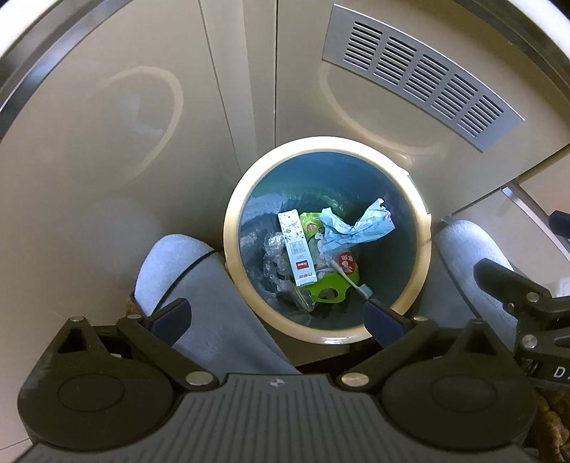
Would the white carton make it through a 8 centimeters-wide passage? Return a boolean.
true
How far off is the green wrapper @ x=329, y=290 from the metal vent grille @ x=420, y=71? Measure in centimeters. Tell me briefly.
37.7 centimeters or so.
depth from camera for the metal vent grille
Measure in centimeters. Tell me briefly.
Estimated at 21.4 centimeters.
